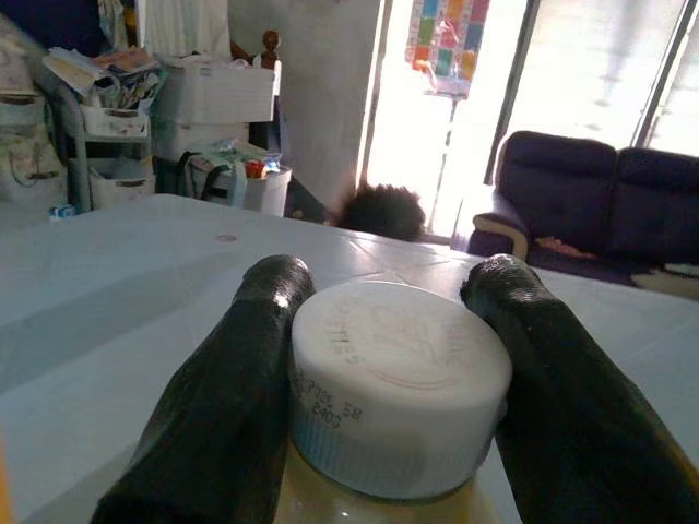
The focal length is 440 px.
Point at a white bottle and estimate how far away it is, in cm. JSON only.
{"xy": [401, 373], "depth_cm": 6.4}
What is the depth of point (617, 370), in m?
0.062
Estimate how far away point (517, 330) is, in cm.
7.2
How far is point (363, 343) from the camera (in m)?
0.070
